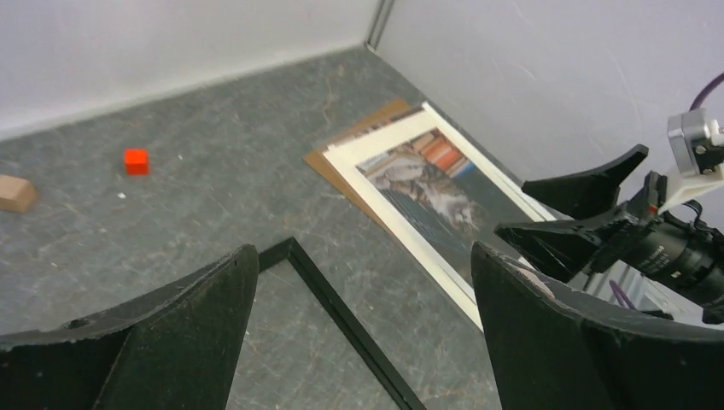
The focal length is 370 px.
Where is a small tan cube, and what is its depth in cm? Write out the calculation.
Position in the image: (19, 194)
Edge pixels: (18, 178), (18, 212)
Span in pixels = 212 - 178 = 34 px
Physical span ≈ 4.0 cm
Distance = focal length · physical span / span in pixels = 370 · 4.0 / 34 = 43.5 cm
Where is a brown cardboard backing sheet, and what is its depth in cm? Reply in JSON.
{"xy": [398, 106], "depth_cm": 79.1}
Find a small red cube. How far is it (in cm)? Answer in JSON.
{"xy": [137, 155], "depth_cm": 50.1}
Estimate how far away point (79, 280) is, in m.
0.414
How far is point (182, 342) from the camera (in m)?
0.088
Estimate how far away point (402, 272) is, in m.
0.557
